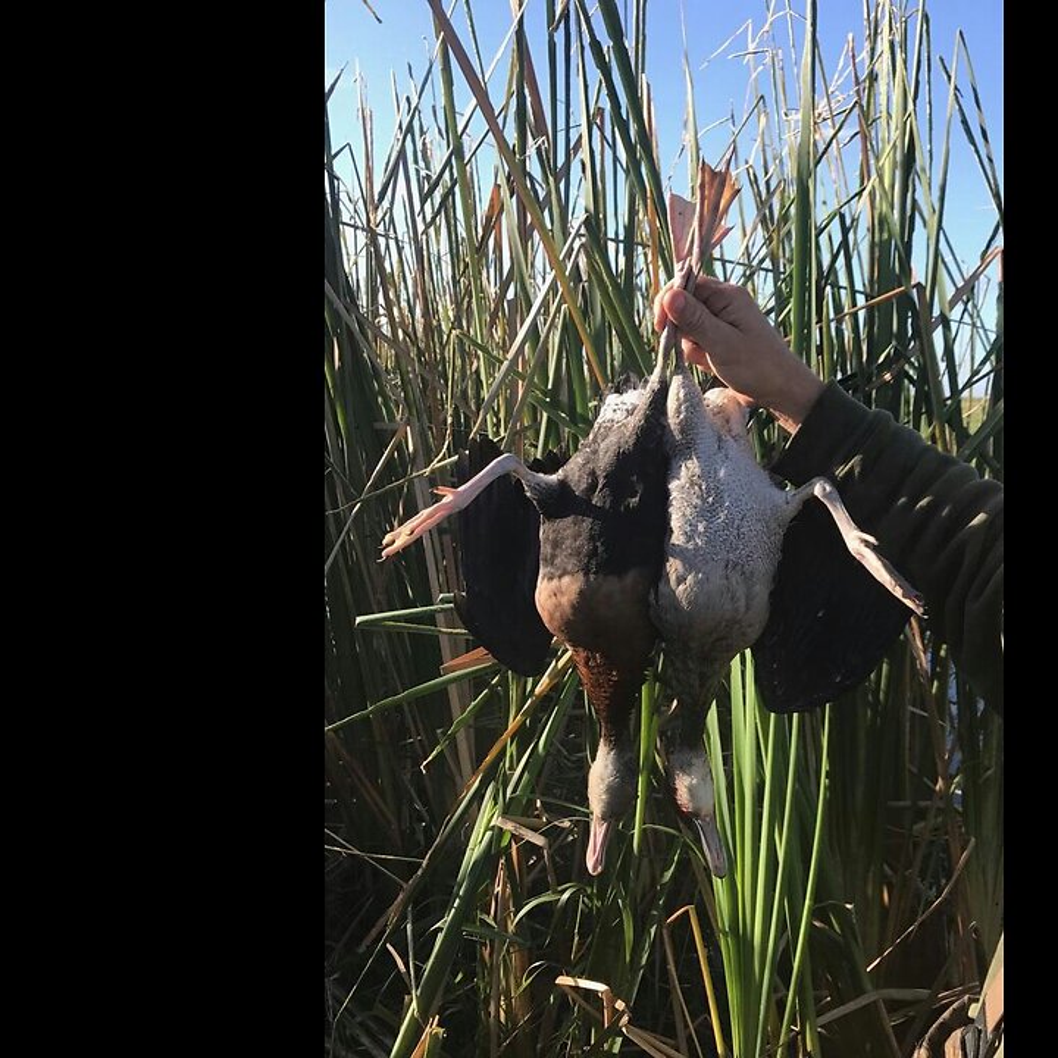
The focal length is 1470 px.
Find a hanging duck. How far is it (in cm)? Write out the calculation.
Position in the image: (747, 565)
Endpoints: (709, 169), (725, 870)
Size in pixels = sqrt((725 - 709)**2 + (870 - 169)**2) = 701 px
Actual size ~ 51.0 cm
Depth = focal length * actual size / size in pixels = 1470 * 51.0 / 701 = 106.9 cm
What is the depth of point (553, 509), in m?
1.089
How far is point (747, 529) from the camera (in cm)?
106.2
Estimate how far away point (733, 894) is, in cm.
115.4
